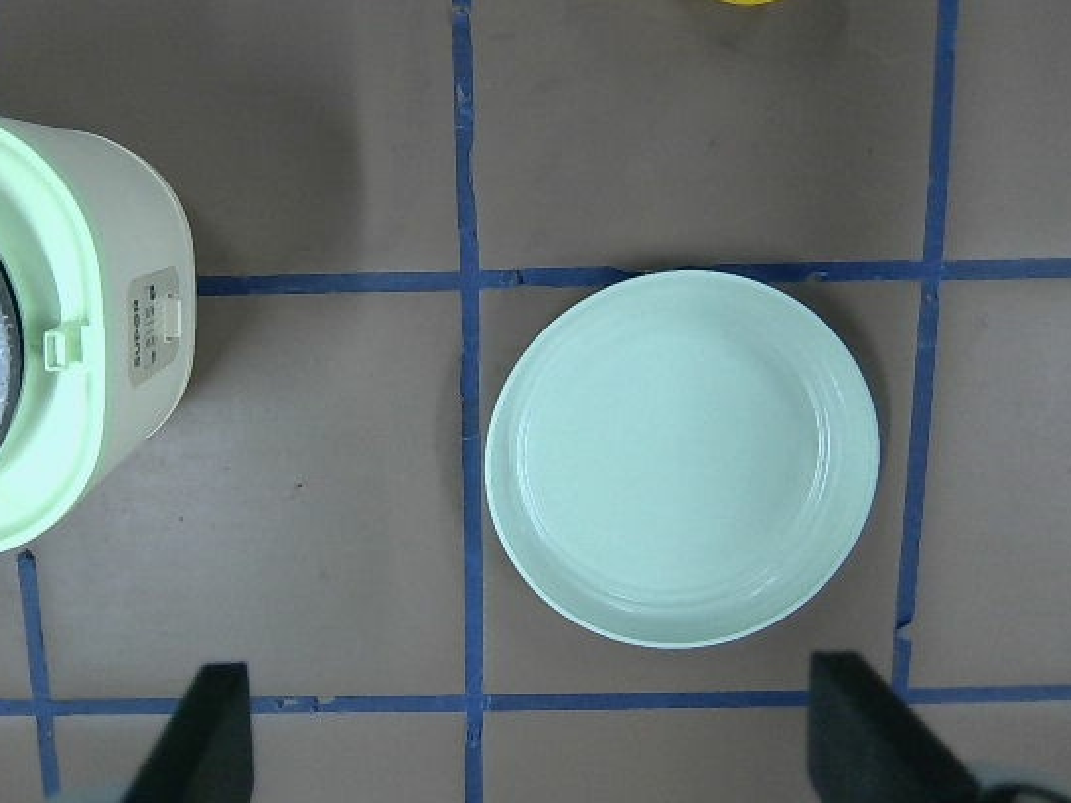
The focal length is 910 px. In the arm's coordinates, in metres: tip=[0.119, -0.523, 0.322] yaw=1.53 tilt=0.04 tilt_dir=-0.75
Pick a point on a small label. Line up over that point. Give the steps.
Small label: pixel (158, 328)
Where the gripper would land: (495, 382)
Gap right in the image ≈ -0.142 m
Gap up in the image ≈ 0.041 m
Image right, in the arm's axes = (cos(yaw), sin(yaw)) = (cos(1.53), sin(1.53)) = (0.041, 0.999)
Image up, in the arm's axes = (-sin(yaw), cos(yaw)) = (-0.999, 0.041)
Move = gap right · image right + gap up · image up = -0.142 · (0.041, 0.999) + 0.041 · (-0.999, 0.041) = (-0.047, -0.140) m
New position = tip + move = (0.119, -0.523) + (-0.047, -0.140) = (0.072, -0.663) m
Distance to move = √((-0.047)² + (-0.140)²) = 0.148 m
Lined up already (within 0.02 m)? 0.148 ≥ 0.02, so no
